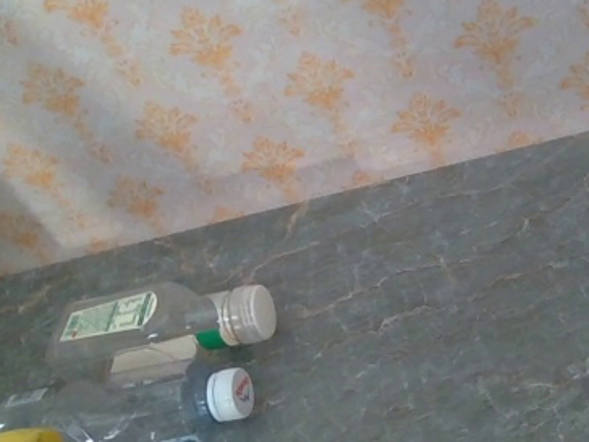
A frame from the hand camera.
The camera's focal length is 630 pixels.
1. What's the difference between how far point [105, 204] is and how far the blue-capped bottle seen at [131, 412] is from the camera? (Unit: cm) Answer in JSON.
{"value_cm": 21.7}
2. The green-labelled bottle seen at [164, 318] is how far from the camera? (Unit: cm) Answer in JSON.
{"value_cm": 46.0}
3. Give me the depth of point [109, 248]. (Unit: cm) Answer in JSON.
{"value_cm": 65.1}
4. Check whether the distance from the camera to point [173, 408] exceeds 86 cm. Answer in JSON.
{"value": false}
